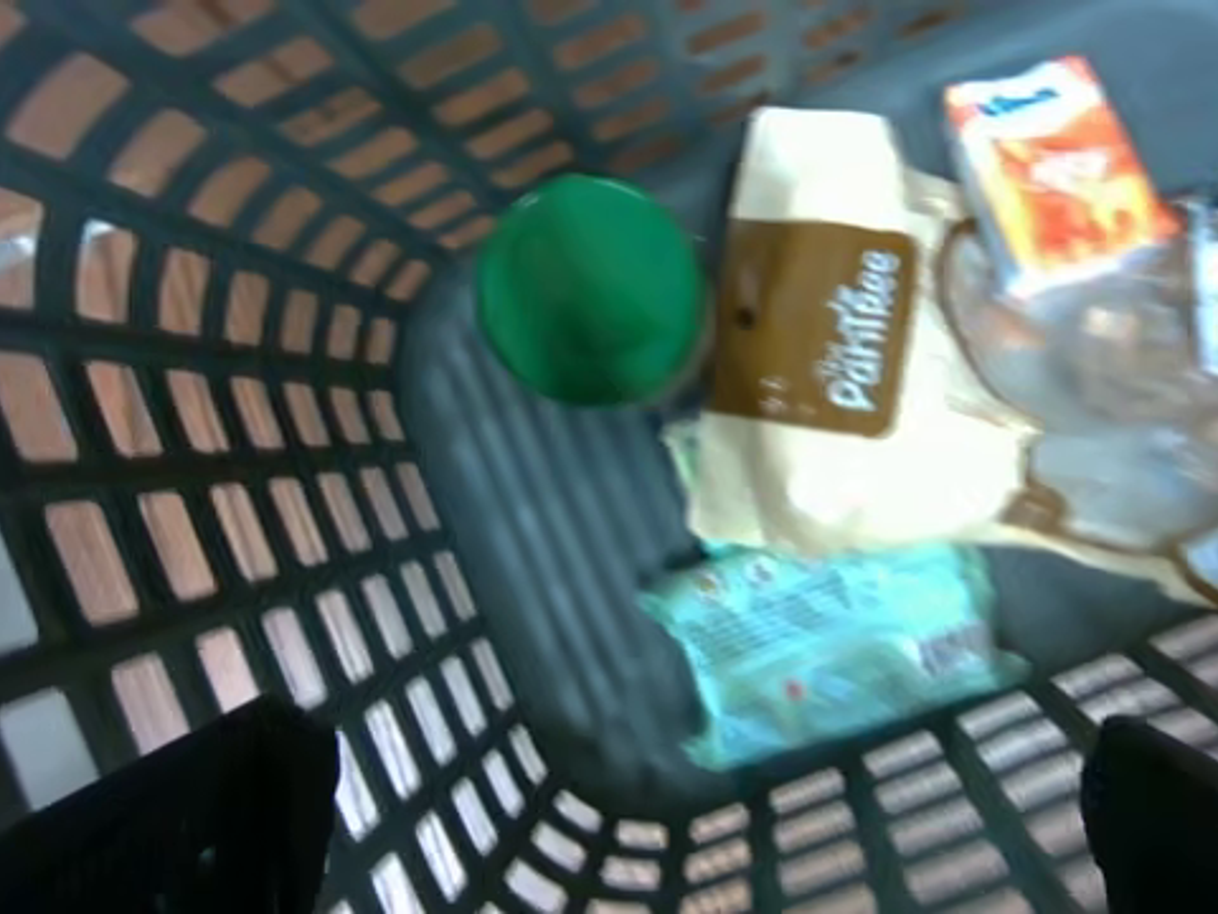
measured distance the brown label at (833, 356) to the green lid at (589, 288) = 8.5 cm.
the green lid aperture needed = 6.5 cm.
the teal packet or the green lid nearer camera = The green lid.
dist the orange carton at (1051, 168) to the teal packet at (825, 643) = 18.3 cm.
